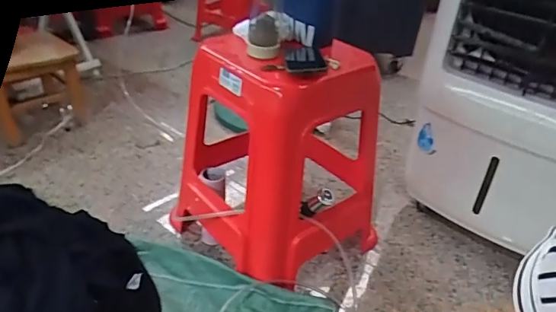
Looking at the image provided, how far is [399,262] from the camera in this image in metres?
1.133

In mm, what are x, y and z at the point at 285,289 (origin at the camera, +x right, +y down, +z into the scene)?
(17, 283, 948)

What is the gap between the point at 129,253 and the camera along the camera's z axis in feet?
3.401

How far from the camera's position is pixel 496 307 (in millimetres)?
1038

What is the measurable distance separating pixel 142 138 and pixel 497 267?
3.676 ft

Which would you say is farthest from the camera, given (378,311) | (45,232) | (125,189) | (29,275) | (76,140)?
(76,140)

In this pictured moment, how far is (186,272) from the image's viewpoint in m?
1.030

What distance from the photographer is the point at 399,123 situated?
1759 mm

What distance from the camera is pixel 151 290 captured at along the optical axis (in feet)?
3.215

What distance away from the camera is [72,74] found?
1446mm

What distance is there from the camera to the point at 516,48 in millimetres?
903

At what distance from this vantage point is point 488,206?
111.6 cm

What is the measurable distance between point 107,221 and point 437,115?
874 millimetres

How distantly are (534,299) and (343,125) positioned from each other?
4.254 ft

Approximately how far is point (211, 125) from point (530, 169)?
1.005 metres

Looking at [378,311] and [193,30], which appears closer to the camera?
[378,311]

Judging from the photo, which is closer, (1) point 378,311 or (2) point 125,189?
(1) point 378,311

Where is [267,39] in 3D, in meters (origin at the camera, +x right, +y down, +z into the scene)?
(-0.020, -0.229, 0.878)

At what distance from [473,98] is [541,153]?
17.4 cm

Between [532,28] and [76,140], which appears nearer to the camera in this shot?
[532,28]

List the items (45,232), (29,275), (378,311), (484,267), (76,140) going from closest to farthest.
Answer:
(29,275) → (45,232) → (378,311) → (484,267) → (76,140)

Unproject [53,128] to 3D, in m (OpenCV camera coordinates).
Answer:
(-0.776, -0.094, 1.550)

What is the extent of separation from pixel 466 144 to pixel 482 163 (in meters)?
0.061
